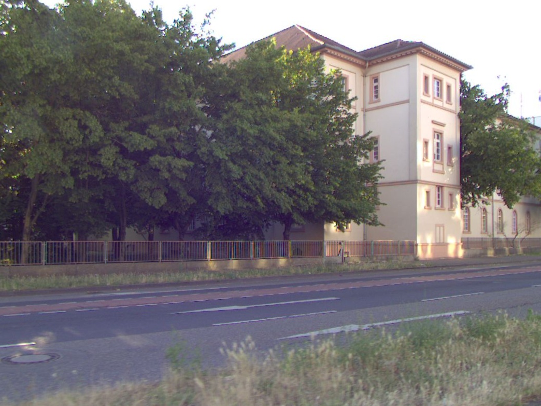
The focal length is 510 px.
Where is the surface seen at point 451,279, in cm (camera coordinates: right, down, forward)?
(579, 240, 1733)

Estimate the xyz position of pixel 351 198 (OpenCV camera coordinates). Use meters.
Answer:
(3.98, -0.21, 26.36)

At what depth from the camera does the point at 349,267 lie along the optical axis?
915 inches

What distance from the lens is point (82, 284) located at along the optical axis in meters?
14.9

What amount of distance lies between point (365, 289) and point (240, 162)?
7931 millimetres

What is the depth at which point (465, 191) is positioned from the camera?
40856mm

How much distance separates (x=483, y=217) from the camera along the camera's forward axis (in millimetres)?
50684

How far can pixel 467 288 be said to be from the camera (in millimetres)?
14171

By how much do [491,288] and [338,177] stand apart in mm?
12825

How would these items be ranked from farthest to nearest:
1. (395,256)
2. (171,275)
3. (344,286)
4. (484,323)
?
(395,256) > (171,275) > (344,286) > (484,323)

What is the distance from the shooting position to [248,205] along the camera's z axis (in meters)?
22.8

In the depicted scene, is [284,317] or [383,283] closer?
[284,317]

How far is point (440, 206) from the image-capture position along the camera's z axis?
35.7 m

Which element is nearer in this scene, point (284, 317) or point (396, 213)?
point (284, 317)

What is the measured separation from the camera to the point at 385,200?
113 feet

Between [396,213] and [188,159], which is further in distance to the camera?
[396,213]

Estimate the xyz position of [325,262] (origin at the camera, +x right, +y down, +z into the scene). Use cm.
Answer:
(242, 260, 2344)

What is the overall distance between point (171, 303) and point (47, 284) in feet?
18.4

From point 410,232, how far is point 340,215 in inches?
254

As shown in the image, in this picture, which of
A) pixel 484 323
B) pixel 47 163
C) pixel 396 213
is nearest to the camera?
pixel 484 323

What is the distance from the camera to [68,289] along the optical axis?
1425 cm

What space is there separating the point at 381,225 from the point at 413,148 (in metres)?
5.15

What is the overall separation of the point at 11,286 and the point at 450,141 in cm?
3112
